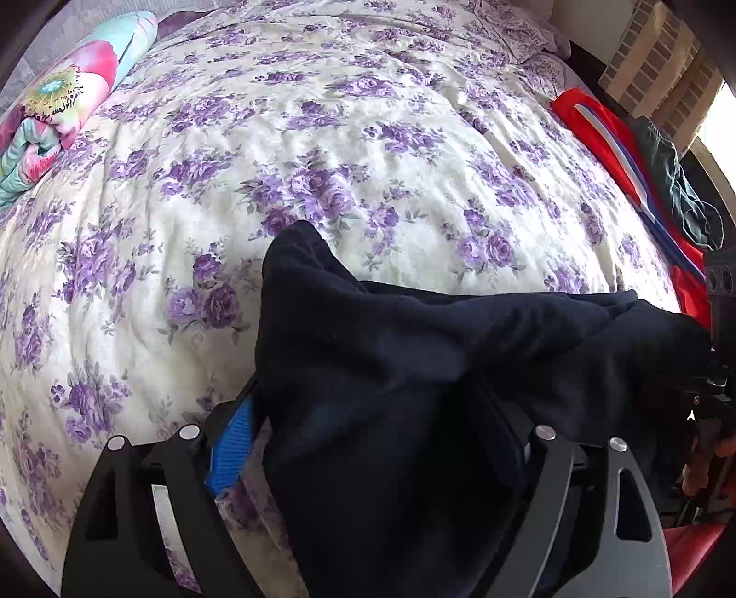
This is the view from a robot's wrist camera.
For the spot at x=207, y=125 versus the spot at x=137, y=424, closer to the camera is the spot at x=137, y=424.
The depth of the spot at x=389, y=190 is 162 millimeters.
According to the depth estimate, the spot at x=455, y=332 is 87 millimeters from the camera.
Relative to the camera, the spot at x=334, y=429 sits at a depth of 82 millimeters.
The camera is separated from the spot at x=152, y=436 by 88 millimeters.
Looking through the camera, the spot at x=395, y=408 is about 87 millimeters away.
